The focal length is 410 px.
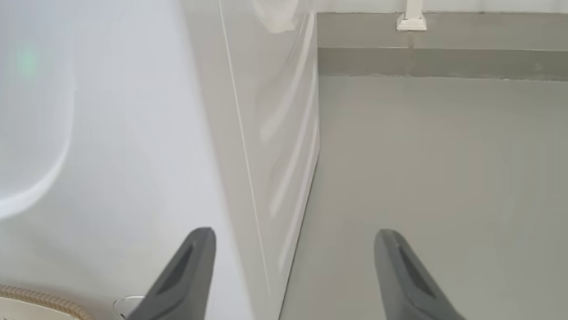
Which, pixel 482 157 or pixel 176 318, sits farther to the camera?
pixel 482 157

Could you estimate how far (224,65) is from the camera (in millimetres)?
269

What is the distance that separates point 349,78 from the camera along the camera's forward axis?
1038 millimetres

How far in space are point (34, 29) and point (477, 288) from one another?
1.789 ft

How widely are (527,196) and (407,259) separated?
0.667m

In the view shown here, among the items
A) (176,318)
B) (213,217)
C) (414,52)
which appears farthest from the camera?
(414,52)

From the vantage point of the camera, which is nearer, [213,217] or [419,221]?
[213,217]

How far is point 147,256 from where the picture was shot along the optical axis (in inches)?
13.54

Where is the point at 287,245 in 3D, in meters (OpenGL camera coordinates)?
(0.004, -0.112, -0.520)

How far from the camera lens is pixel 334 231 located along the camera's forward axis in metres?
0.618

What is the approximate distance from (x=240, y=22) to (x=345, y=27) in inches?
34.45

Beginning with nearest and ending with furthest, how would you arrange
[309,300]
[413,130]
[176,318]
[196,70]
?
1. [176,318]
2. [196,70]
3. [309,300]
4. [413,130]

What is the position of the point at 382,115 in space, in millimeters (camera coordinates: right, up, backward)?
(210, 94, -883)

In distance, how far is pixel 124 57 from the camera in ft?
0.760

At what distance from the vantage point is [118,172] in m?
0.287

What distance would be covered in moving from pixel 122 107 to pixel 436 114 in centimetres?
75.1

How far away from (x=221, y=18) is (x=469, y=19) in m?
1.015

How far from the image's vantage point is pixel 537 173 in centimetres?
69.2

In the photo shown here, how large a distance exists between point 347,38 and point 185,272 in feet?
3.381

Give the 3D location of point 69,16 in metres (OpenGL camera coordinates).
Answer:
(-0.117, 0.078, -0.228)

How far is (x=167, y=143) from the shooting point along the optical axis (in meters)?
0.262

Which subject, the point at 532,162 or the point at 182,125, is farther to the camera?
the point at 532,162

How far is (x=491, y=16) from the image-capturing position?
109.4 cm
